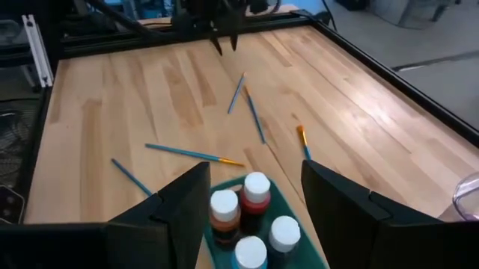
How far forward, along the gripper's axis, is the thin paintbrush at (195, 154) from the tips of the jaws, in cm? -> 26.8
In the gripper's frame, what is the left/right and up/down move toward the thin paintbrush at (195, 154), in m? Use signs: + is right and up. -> -0.082, -0.119
